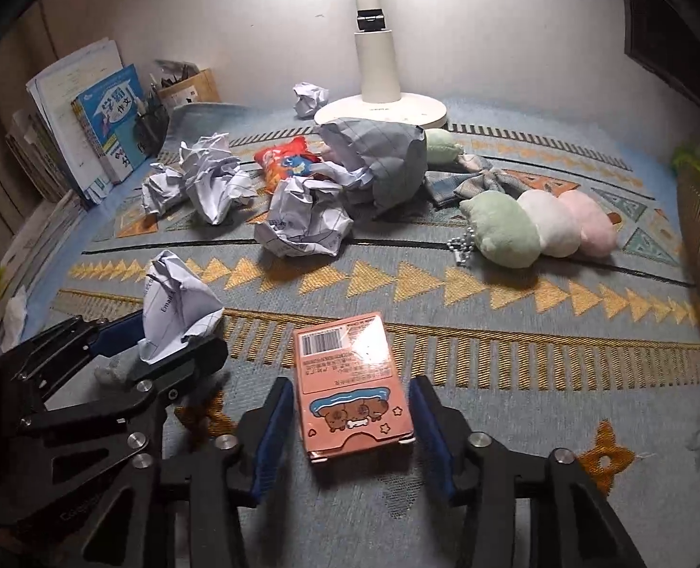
Q1. Is pixel (356,258) less than 300 mm out from the lens? (Y/N)
A1. Y

Q2. Which lies at a shorter distance from the camera: pixel (353,347) or pixel (461,442)?
A2. Pixel (461,442)

Q3. Measure pixel (264,313) to pixel (356,258), straight line. [millimetres]
A3. Approx. 61 mm

Q4. Looking at this photo, is pixel (264,313) farther from the camera than pixel (431,390)? (Y/N)
A4. Y

